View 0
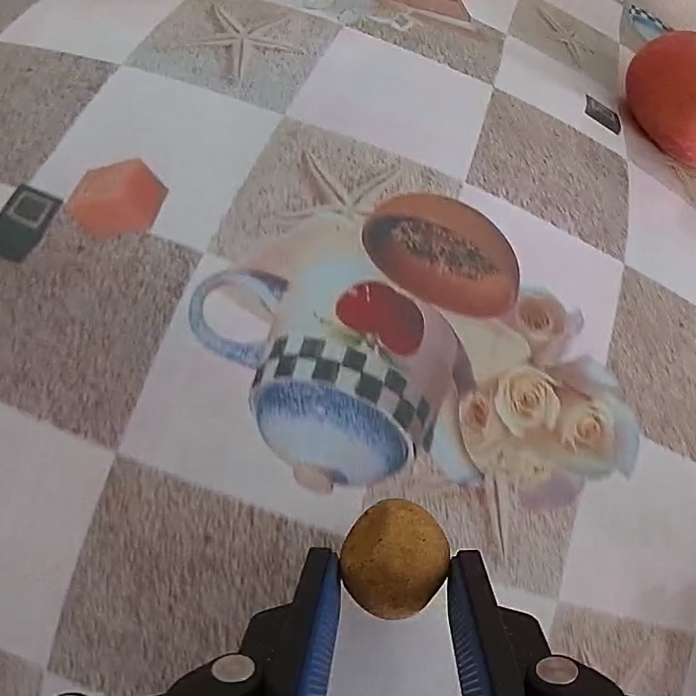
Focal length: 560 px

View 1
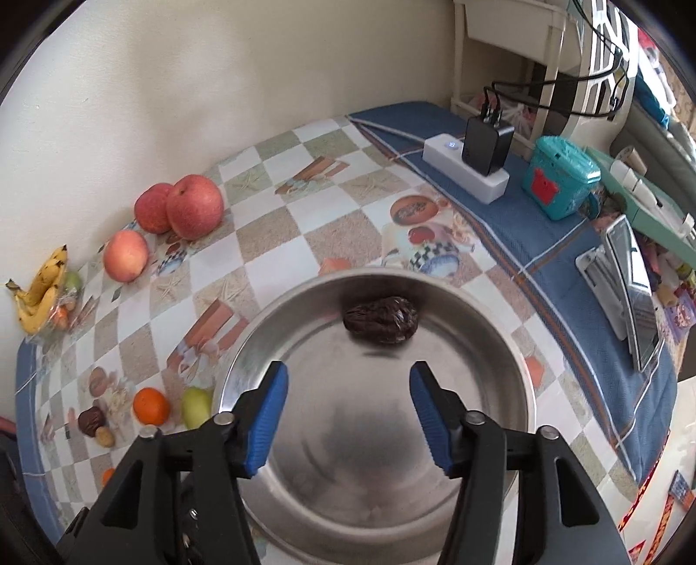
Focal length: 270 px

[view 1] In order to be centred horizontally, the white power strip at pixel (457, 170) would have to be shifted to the left.
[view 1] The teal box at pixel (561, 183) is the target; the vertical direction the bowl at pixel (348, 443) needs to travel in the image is up.
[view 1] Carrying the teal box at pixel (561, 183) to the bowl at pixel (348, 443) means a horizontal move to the left in the frame.
